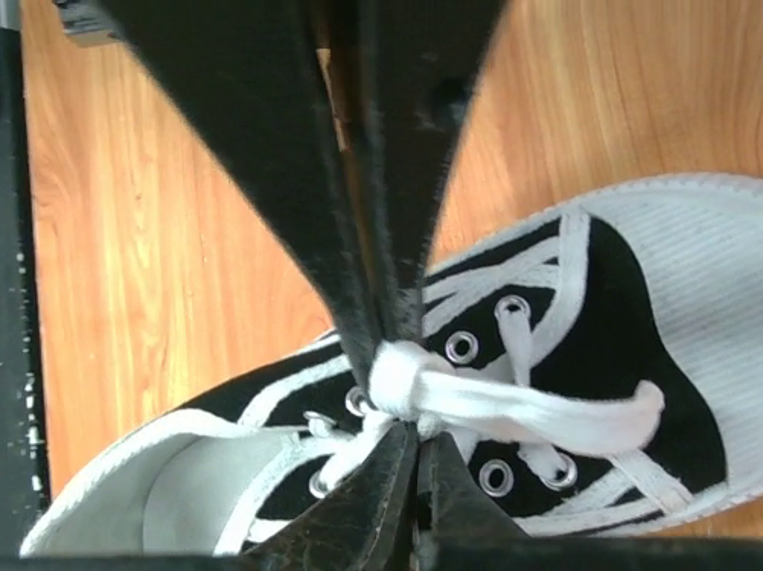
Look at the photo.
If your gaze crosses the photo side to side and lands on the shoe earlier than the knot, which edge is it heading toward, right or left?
Left.
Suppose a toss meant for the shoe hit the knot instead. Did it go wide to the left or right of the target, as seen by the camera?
Left.
